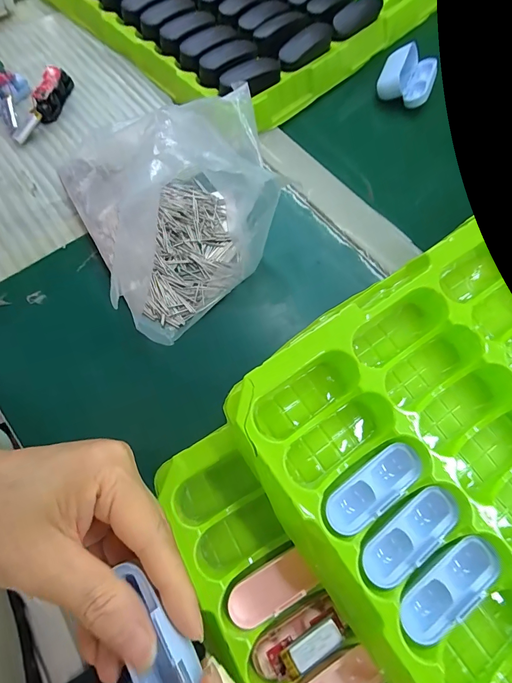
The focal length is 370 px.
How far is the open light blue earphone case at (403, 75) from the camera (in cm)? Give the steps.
Endpoints: (413, 41), (390, 100)
True span ≈ 6.6 cm
Span in pixels = √((413 − 390)² + (100 − 41)²) = 63 px
Depth = focal length × true span ÷ span in pixels = 370 × 6.6 ÷ 63 = 38.8 cm
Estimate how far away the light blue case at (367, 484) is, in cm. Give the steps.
Endpoints: (329, 526), (416, 452)
True span ≈ 6.6 cm
Span in pixels = √((416 − 329)² + (526 − 452)²) = 114 px
Depth = focal length × true span ÷ span in pixels = 370 × 6.6 ÷ 114 = 21.4 cm
